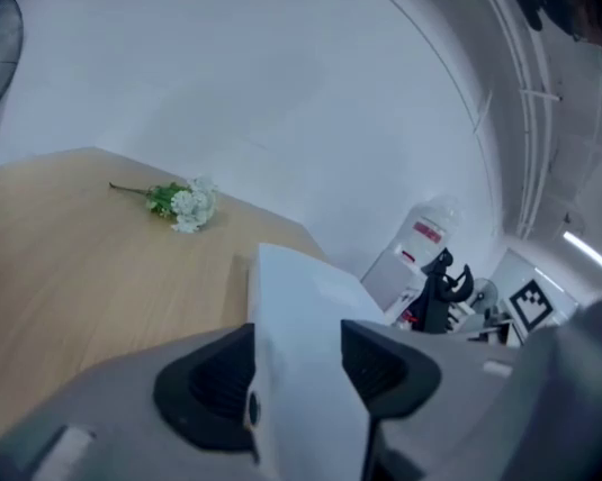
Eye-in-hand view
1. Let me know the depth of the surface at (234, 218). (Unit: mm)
Roughly 509 mm.
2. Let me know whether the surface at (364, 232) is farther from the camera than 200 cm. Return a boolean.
false
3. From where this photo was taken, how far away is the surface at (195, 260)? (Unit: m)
I'd say 0.263 m.
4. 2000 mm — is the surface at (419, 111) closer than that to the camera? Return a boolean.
true
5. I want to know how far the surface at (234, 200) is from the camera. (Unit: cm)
Roughly 67.2 cm from the viewpoint.
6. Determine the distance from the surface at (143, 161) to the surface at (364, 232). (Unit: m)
About 1.214 m apart.
